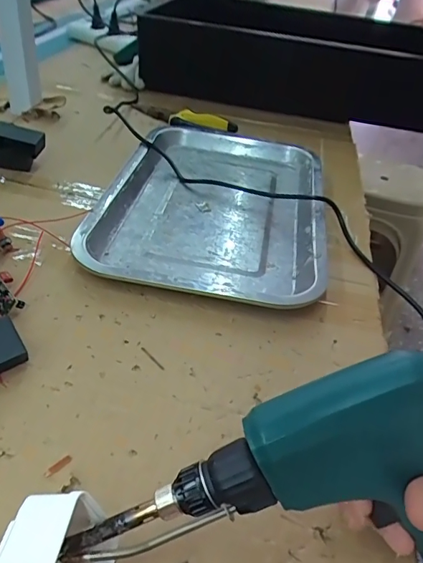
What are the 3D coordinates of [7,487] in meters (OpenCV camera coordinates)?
(-0.105, 0.106, 0.228)

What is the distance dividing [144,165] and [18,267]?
0.198 metres

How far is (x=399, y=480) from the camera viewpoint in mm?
183

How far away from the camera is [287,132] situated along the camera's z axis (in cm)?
66.3

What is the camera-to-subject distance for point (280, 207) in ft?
1.547

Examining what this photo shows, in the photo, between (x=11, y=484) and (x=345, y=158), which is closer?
(x=11, y=484)

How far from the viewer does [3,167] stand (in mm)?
470

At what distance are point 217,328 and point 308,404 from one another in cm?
16.1

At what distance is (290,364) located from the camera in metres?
0.310

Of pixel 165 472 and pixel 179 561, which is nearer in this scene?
pixel 179 561

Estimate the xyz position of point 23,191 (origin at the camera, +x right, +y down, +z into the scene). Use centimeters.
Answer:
(-19.0, -9.1, 44.6)

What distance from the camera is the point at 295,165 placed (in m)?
0.549

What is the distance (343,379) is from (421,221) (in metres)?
1.209

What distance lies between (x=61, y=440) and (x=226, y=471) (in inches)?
4.75

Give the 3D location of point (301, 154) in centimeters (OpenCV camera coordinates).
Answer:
(11.2, -15.8, 54.9)

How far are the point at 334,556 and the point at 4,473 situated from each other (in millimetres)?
174

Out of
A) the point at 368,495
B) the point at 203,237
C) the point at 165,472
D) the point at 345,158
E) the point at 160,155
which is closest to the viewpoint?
the point at 368,495

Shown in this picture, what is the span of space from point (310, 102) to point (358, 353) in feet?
2.480

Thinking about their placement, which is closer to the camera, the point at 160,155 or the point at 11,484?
the point at 11,484

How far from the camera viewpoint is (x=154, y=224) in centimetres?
42.1

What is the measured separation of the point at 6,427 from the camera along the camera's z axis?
0.829 ft

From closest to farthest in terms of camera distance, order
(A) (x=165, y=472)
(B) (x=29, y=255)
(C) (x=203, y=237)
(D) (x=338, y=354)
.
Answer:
(A) (x=165, y=472), (D) (x=338, y=354), (B) (x=29, y=255), (C) (x=203, y=237)

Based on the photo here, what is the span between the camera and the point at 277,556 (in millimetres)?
217
